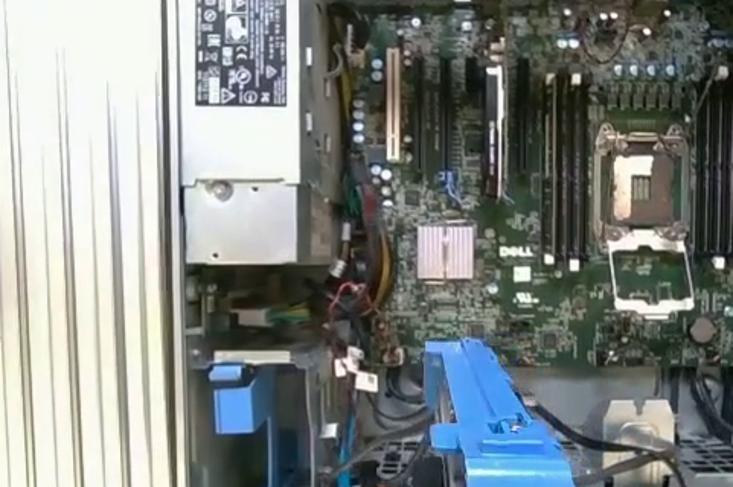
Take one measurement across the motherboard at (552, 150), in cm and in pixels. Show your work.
Actual span ≈ 29.0 cm
Edge pixels: (549, 4), (558, 366)
Span in pixels = √((558 - 549)² + (366 - 4)²) = 362 px
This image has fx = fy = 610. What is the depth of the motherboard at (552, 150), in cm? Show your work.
Distance from the camera = focal length × actual span / span in pixels = 610 × 29.0 / 362 = 48.9 cm
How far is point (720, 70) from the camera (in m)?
0.46
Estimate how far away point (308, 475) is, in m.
0.43
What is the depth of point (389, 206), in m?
0.48
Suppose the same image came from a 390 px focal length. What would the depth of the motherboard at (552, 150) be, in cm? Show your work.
Distance from the camera = focal length × actual span / span in pixels = 390 × 29.0 / 362 = 31.2 cm
